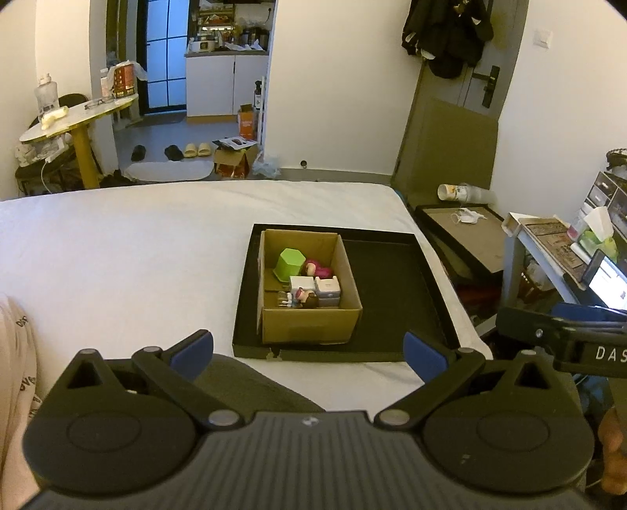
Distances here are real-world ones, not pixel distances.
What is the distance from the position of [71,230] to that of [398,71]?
1727mm

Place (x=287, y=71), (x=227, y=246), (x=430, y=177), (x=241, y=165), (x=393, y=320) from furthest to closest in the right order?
(x=241, y=165)
(x=287, y=71)
(x=430, y=177)
(x=227, y=246)
(x=393, y=320)

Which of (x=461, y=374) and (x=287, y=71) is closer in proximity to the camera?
(x=461, y=374)

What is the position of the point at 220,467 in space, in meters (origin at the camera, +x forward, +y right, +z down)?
(0.042, -0.017, 0.037)

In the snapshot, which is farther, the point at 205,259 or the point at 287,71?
the point at 287,71

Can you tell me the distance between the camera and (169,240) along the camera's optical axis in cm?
61.9

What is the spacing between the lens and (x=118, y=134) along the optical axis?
2.18 metres

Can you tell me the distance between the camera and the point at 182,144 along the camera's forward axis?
6.620 feet

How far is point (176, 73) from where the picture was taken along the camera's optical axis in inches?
94.03

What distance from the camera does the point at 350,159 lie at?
5.813 ft

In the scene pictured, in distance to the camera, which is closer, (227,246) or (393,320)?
(393,320)

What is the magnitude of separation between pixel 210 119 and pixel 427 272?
8.469ft

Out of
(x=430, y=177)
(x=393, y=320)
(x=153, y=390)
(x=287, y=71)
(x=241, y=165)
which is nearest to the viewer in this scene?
(x=153, y=390)

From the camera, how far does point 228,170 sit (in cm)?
164.9

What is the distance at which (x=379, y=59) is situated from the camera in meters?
1.32

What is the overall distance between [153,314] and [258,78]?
97.66 inches

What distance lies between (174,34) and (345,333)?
328.2 cm

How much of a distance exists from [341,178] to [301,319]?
1.54 m

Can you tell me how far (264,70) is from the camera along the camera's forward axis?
2178 mm

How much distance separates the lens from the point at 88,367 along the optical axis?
0.07m

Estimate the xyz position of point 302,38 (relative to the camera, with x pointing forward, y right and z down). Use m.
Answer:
(1.206, -0.041, -1.174)

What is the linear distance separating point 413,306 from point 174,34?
3.28 m

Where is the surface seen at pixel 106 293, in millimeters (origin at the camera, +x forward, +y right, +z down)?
(487, -412, 61)
